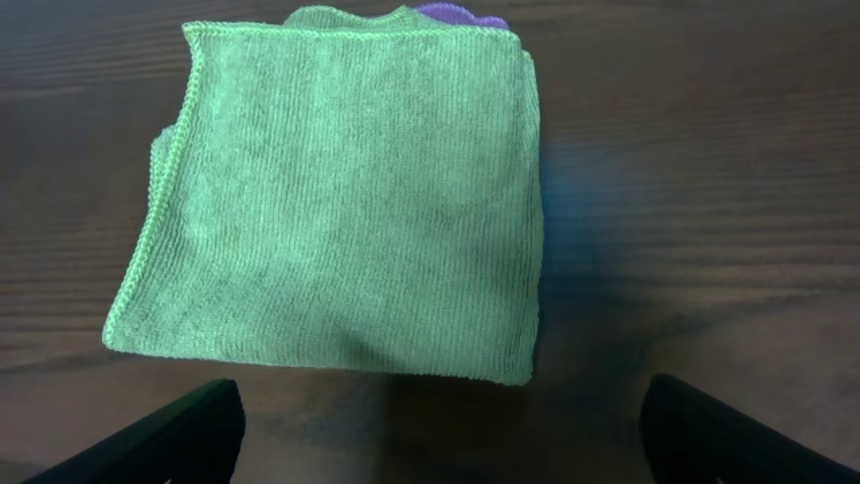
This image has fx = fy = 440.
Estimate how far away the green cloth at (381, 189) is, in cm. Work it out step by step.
True span ≈ 15.1 cm
Edges: (150, 171), (539, 202)
Apparent span = √((539 − 150)² + (202 − 171)²) = 390 px
Distance from the camera = focal length × true span / apparent span = 440 × 15.1 / 390 = 17.0 cm
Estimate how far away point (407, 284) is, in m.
0.152
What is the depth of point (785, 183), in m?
0.192
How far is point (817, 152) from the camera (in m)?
0.196
